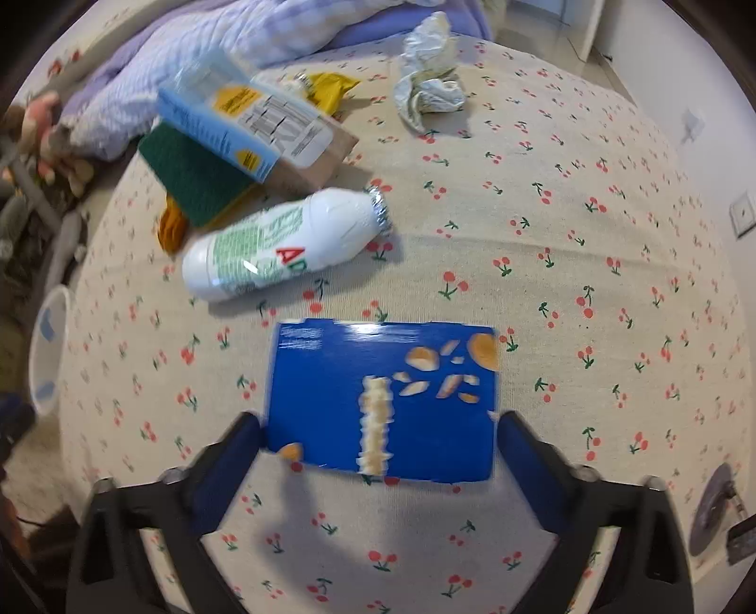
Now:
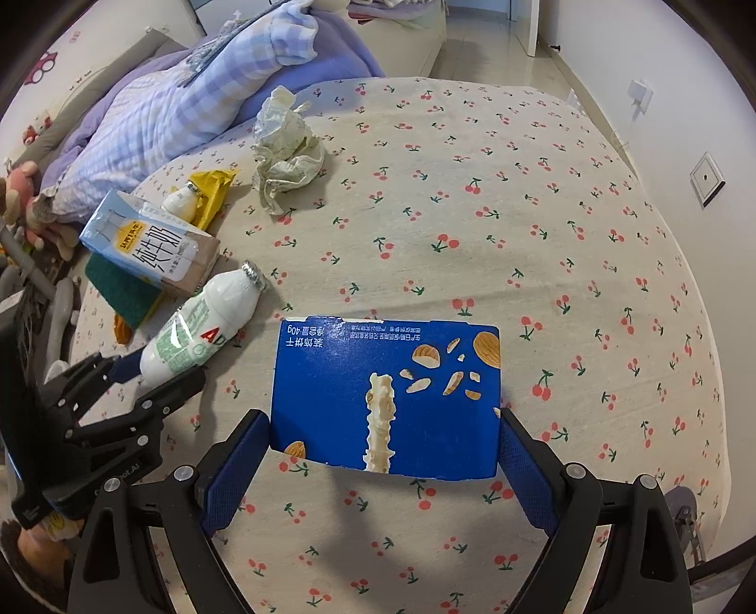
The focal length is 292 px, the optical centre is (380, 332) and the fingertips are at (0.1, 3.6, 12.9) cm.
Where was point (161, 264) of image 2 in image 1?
[280, 142]
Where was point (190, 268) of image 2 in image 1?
[320, 157]
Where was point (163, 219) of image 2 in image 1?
[287, 94]
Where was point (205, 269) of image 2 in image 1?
[337, 165]
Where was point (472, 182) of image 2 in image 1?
[600, 161]
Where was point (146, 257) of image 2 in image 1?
[258, 129]
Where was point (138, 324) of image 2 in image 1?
[204, 222]
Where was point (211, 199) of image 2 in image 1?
[329, 99]
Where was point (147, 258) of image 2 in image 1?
[259, 131]
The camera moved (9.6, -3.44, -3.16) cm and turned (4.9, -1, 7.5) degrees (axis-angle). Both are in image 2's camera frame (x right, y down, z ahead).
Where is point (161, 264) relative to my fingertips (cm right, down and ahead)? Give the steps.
Same point in image 1: (280, 142)
Lens distortion: too large to triangulate
Estimated depth ≈ 15.9 cm
Right of the camera ≈ -15.4 cm
Down from the camera ≈ -4.8 cm
Offset = (right, down, depth) − fingertips = (-15.4, -4.8, 15.9) − (0.1, 3.6, 12.9) = (-15.5, -8.4, 3.0) cm
Would closing now pinch that exact spot? no
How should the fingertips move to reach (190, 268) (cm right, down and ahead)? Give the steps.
Same point in image 1: (320, 157)
Lens distortion: too large to triangulate
Estimated depth ≈ 17.2 cm
Right of the camera ≈ -13.5 cm
Down from the camera ≈ -4.6 cm
Offset = (right, down, depth) − fingertips = (-13.5, -4.6, 17.2) − (0.1, 3.6, 12.9) = (-13.6, -8.2, 4.3) cm
Would closing now pinch that exact spot? no
